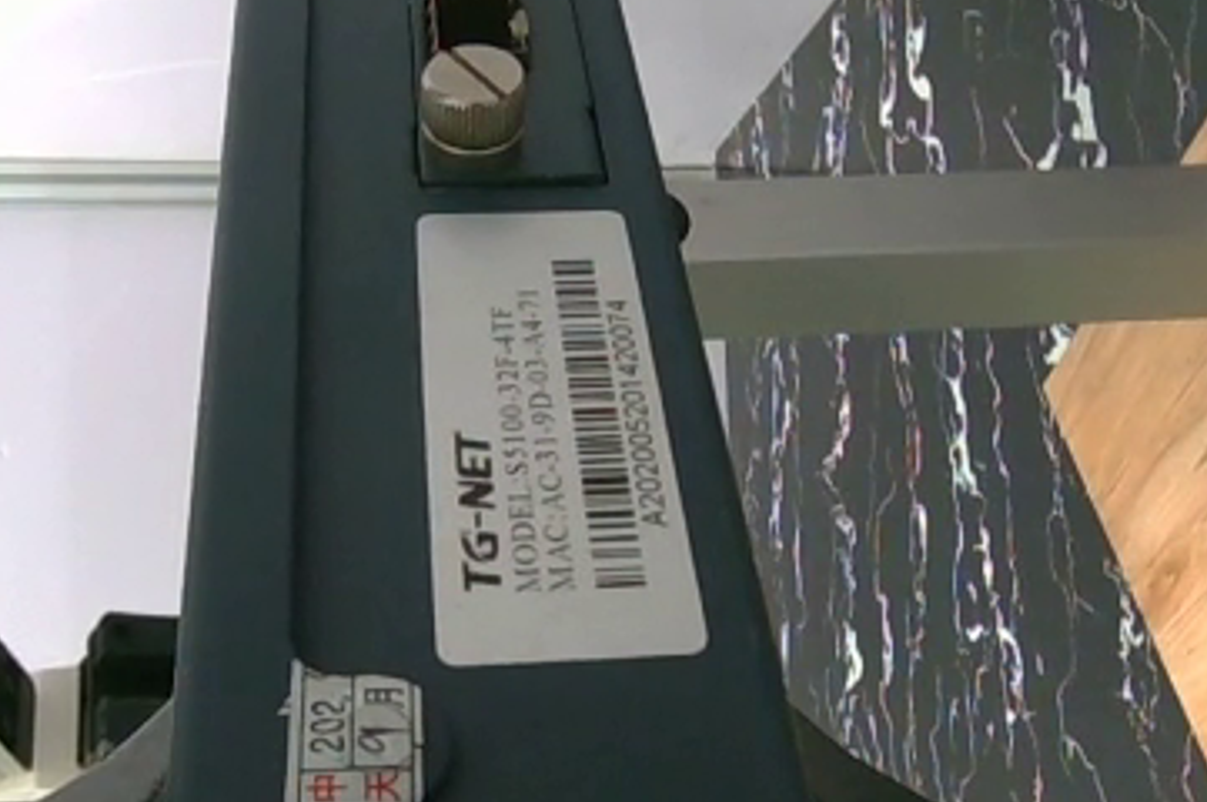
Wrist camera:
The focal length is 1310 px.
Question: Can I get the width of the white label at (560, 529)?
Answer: 2.0 cm.

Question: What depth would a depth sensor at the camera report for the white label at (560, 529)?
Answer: 10.1 cm.

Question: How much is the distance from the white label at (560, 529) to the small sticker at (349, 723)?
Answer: 2.3 cm.

